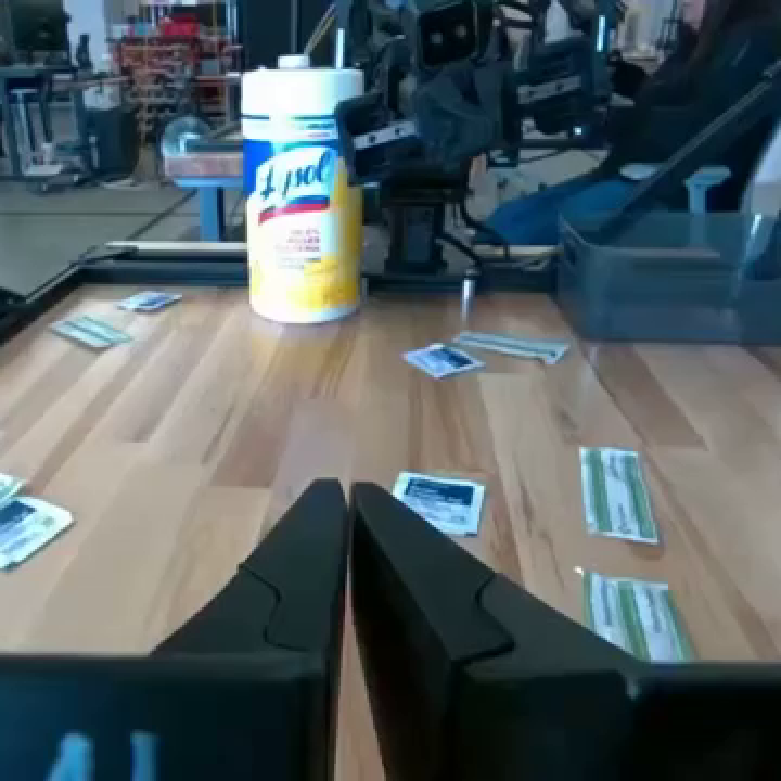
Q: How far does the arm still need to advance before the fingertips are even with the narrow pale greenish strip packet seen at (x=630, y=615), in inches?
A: 6.5 inches
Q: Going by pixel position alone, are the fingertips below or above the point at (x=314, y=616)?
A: above
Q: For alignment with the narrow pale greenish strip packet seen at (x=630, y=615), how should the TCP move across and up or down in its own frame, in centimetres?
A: 14.1 centimetres right, then 14.2 centimetres down
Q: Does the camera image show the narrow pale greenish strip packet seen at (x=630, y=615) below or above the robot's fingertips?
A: below
